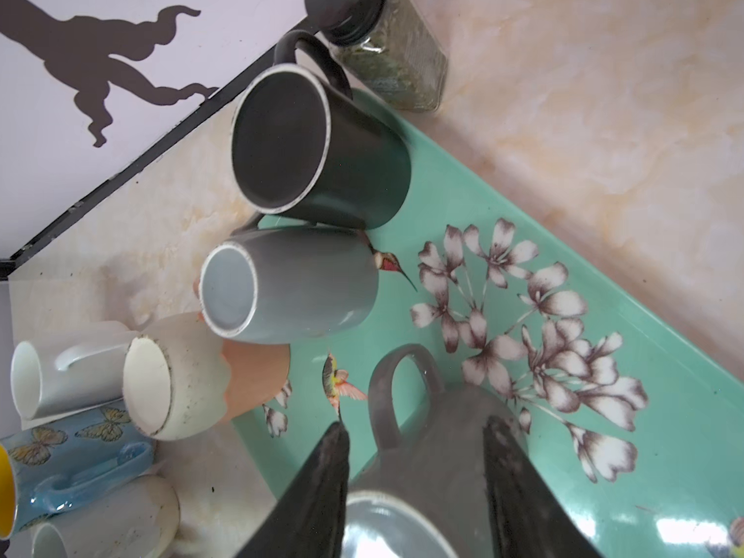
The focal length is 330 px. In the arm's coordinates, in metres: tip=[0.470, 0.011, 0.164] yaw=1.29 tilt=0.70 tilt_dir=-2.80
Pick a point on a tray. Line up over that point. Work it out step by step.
Tray: at (694, 456)
Where the gripper would land: (504, 344)
Gap right in the image: about 0.099 m
Gap up in the image: about -0.048 m
Image right, in the arm's axes = (cos(yaw), sin(yaw)) = (cos(1.29), sin(1.29)) = (0.277, 0.961)
Image up, in the arm's axes = (-sin(yaw), cos(yaw)) = (-0.961, 0.277)
Move = gap right * image right + gap up * image up = 0.099 * (0.277, 0.961) + (-0.048) * (-0.961, 0.277) = (0.074, 0.082) m
Goal = tip + move = (0.470, 0.011) + (0.074, 0.082) = (0.544, 0.093) m
Distance to move = sqrt(0.074^2 + 0.082^2) = 0.110 m
Lined up to begin with (within 0.02 m)? 0.110 >= 0.02, so no
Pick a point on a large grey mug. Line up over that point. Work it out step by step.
Large grey mug: at (287, 282)
Where the gripper would land: (504, 344)
Gap right in the image: about -0.109 m
Gap up in the image: about 0.040 m
Image right, in the arm's axes = (cos(yaw), sin(yaw)) = (cos(1.29), sin(1.29)) = (0.277, 0.961)
Image up, in the arm's axes = (-sin(yaw), cos(yaw)) = (-0.961, 0.277)
Move = gap right * image right + gap up * image up = -0.109 * (0.277, 0.961) + 0.040 * (-0.961, 0.277) = (-0.069, -0.094) m
Goal = tip + move = (0.470, 0.011) + (-0.069, -0.094) = (0.401, -0.083) m
Distance to move = sqrt((-0.069)^2 + (-0.094)^2) = 0.117 m
Lined up to begin with (within 0.02 m)? 0.117 >= 0.02, so no
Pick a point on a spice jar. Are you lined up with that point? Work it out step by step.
Spice jar: at (363, 12)
Where the gripper would land: (504, 344)
Gap right in the image: about -0.044 m
Gap up in the image: about 0.164 m
Image right, in the arm's axes = (cos(yaw), sin(yaw)) = (cos(1.29), sin(1.29)) = (0.277, 0.961)
Image up, in the arm's axes = (-sin(yaw), cos(yaw)) = (-0.961, 0.277)
Move = gap right * image right + gap up * image up = -0.044 * (0.277, 0.961) + 0.164 * (-0.961, 0.277) = (-0.170, 0.003) m
Goal = tip + move = (0.470, 0.011) + (-0.170, 0.003) = (0.300, 0.014) m
Distance to move = sqrt((-0.170)^2 + 0.003^2) = 0.170 m
Lined up (within 0.02 m)? 0.170 >= 0.02, so no
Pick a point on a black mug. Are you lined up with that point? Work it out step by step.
Black mug: at (320, 161)
Where the gripper would land: (504, 344)
Gap right in the image: about -0.072 m
Gap up in the image: about 0.099 m
Image right, in the arm's axes = (cos(yaw), sin(yaw)) = (cos(1.29), sin(1.29)) = (0.277, 0.961)
Image up, in the arm's axes = (-sin(yaw), cos(yaw)) = (-0.961, 0.277)
Move = gap right * image right + gap up * image up = -0.072 * (0.277, 0.961) + 0.099 * (-0.961, 0.277) = (-0.115, -0.042) m
Goal = tip + move = (0.470, 0.011) + (-0.115, -0.042) = (0.355, -0.031) m
Distance to move = sqrt((-0.115)^2 + (-0.042)^2) = 0.122 m
Lined up (within 0.02 m)? 0.122 >= 0.02, so no
